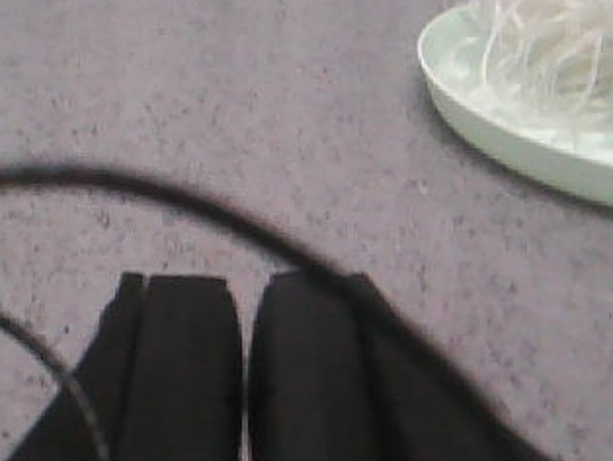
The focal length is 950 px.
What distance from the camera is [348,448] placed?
0.09m

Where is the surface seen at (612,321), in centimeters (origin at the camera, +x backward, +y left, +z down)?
(-26.9, -8.2, 2.4)

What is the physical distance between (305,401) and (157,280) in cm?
2.6

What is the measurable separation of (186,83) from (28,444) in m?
0.32

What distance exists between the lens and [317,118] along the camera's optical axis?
0.37 metres

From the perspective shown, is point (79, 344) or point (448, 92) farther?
point (448, 92)

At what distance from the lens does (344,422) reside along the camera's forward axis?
93 mm

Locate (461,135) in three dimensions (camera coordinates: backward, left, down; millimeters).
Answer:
(-356, -57, -35)

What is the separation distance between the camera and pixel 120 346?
0.10m

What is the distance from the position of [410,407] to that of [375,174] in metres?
0.25

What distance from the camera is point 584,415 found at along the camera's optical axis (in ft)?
0.78

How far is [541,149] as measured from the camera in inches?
12.51

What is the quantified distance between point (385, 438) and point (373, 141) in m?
0.27

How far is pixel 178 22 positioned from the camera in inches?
17.92

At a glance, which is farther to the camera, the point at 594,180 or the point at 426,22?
the point at 426,22

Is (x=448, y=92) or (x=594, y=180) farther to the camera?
(x=448, y=92)

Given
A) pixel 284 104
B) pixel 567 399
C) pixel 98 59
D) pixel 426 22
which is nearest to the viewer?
pixel 567 399

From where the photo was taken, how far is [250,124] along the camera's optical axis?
1.185 ft

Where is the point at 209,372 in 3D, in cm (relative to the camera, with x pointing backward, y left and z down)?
(-9.5, 0.9, 1.4)

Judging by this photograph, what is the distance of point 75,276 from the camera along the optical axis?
26.9 cm

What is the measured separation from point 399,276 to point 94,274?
8.7 centimetres

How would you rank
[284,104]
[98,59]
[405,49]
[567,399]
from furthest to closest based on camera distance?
[405,49], [98,59], [284,104], [567,399]
